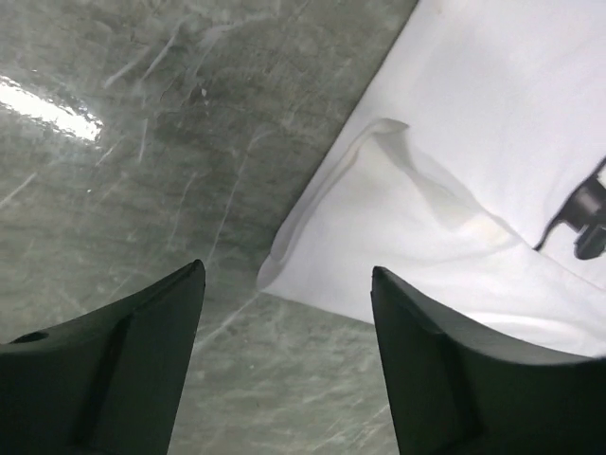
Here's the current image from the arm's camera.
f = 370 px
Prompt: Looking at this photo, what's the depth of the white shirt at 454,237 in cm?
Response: roughly 25.9 cm

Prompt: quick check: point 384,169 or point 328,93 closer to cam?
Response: point 328,93

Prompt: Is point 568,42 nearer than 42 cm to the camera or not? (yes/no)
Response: yes

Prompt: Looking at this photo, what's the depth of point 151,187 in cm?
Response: roughly 17.6 cm

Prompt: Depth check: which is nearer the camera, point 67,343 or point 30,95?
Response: point 67,343

